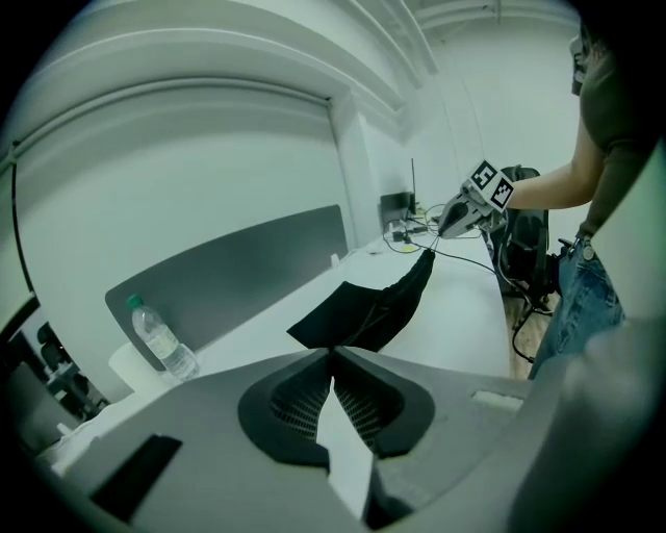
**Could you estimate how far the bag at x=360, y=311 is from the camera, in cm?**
around 37.7 cm

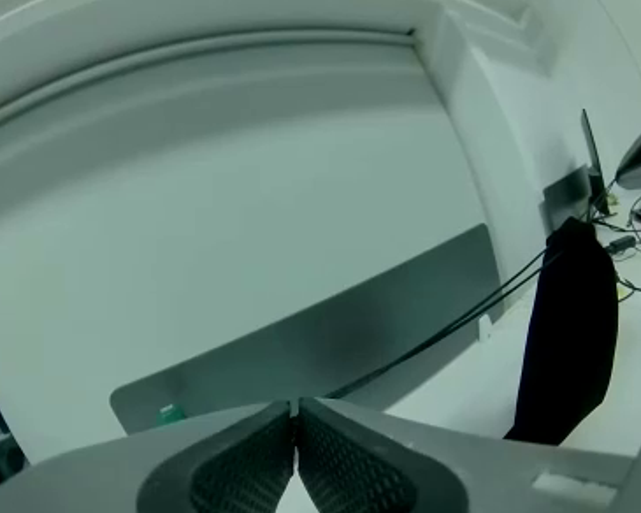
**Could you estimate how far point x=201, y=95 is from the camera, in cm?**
around 61.2 cm

